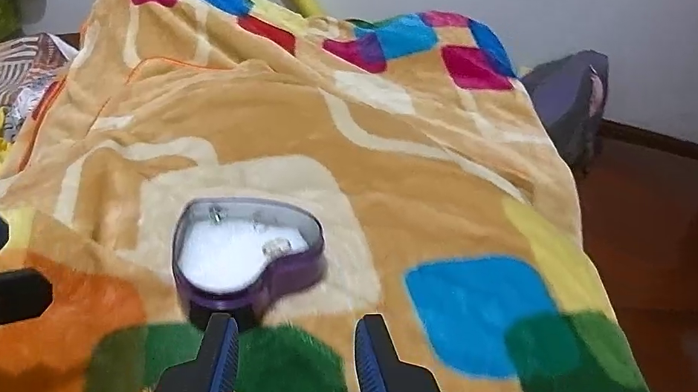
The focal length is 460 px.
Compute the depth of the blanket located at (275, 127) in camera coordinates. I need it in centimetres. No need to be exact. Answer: 41 cm.
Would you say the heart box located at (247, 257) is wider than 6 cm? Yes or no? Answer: Yes.
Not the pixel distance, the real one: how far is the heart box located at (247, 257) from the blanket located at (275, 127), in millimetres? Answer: 165 mm.
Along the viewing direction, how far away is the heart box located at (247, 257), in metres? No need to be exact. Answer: 0.29 m.
